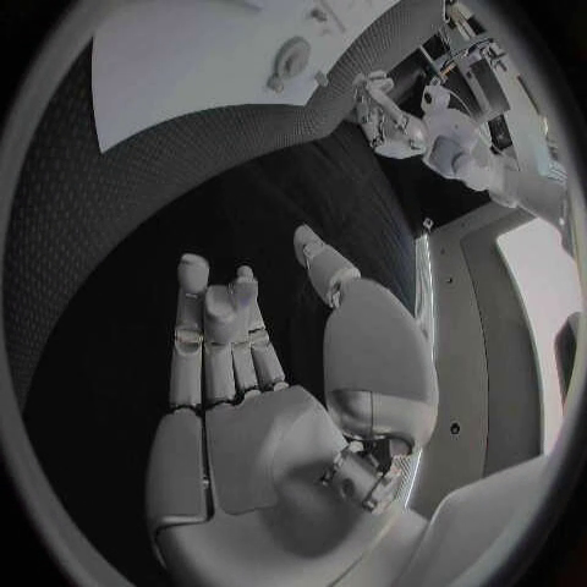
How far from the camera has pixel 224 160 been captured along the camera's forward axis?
0.278 meters

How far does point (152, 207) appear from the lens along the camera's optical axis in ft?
0.643

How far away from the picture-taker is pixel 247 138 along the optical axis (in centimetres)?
27.4

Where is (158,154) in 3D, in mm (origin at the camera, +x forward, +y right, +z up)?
(139, -163, 138)

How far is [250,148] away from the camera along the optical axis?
0.313 meters

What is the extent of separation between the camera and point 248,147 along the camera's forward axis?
30.5 centimetres

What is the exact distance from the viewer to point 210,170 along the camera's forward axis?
10.49 inches

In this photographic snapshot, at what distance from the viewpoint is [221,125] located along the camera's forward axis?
19.1 cm

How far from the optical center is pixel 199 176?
253 millimetres

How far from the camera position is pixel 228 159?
0.927ft

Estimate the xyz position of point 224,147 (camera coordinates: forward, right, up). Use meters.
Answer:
(0.242, -0.117, 0.212)

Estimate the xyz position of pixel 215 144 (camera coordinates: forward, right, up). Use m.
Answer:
(0.218, -0.122, 0.199)
